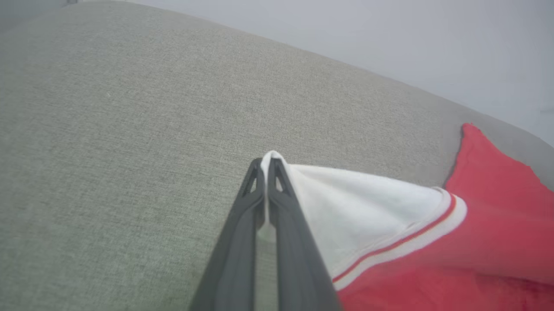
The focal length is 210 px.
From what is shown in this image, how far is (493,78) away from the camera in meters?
0.55

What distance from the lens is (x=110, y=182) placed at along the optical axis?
0.15m

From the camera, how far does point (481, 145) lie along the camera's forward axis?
305 millimetres

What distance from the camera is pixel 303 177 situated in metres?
0.12

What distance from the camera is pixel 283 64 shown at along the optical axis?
1.035 ft

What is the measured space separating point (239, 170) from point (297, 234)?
12.1 centimetres

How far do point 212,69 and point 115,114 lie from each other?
119 millimetres

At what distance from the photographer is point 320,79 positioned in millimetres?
313

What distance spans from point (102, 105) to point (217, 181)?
0.13 meters

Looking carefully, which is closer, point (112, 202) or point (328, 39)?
point (112, 202)

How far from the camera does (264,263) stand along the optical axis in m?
0.14

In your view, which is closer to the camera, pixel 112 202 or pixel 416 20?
pixel 112 202

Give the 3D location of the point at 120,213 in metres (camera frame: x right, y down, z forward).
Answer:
(-0.105, 0.044, 0.141)

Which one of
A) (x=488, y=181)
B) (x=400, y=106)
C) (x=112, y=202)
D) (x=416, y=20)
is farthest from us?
(x=416, y=20)

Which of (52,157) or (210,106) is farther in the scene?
(210,106)

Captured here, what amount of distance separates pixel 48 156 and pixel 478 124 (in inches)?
22.99

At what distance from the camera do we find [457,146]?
293 millimetres

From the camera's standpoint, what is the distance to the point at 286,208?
0.07 meters

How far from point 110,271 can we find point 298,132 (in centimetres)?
18.4

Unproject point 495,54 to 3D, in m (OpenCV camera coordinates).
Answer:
(0.562, -0.240, 0.505)

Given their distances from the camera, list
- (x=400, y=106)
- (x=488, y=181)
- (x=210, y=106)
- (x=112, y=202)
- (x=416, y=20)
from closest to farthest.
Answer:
1. (x=112, y=202)
2. (x=210, y=106)
3. (x=488, y=181)
4. (x=400, y=106)
5. (x=416, y=20)

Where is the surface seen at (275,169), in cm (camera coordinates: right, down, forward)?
(0.0, 1.0, 9.7)
